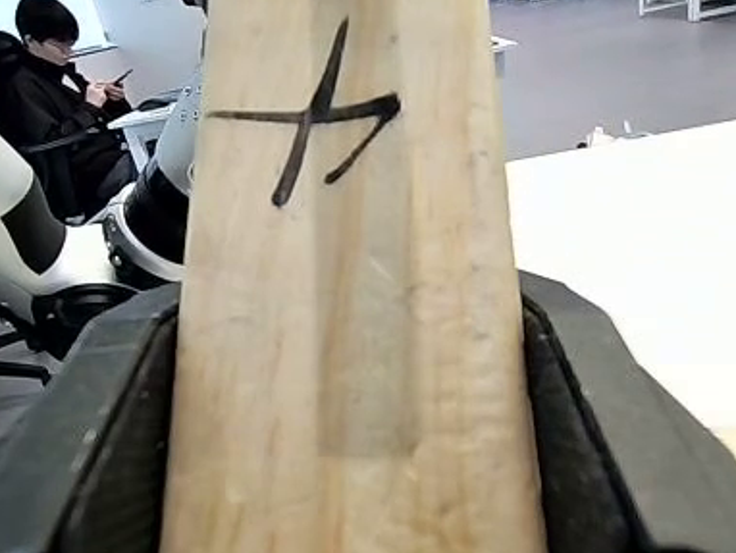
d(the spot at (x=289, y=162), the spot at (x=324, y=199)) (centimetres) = 0.8
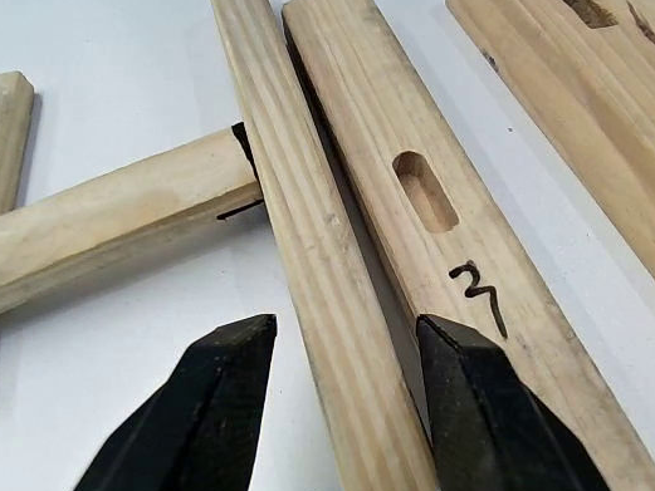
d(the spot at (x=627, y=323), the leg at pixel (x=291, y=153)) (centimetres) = 12.4
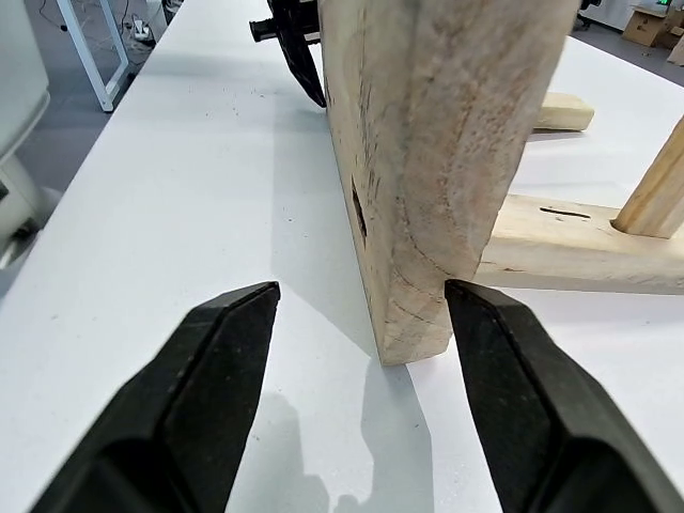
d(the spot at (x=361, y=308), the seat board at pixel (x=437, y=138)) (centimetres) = 9.3
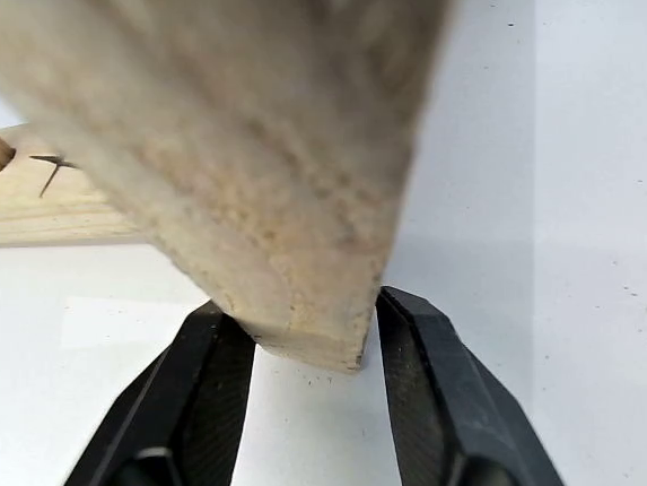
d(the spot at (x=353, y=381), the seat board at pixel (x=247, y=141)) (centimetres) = 7.4
